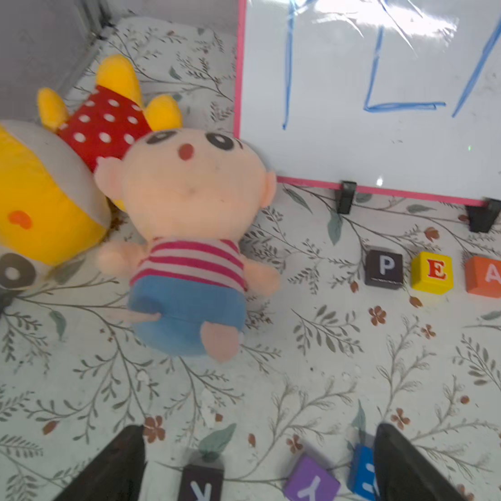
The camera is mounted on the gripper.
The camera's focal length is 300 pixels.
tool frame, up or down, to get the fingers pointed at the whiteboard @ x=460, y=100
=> Up.
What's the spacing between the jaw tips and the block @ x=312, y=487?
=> Approximately 5.9 inches.
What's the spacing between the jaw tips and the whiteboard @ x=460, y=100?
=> Approximately 11.8 inches.
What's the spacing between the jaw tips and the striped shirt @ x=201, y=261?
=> Approximately 5.3 inches.
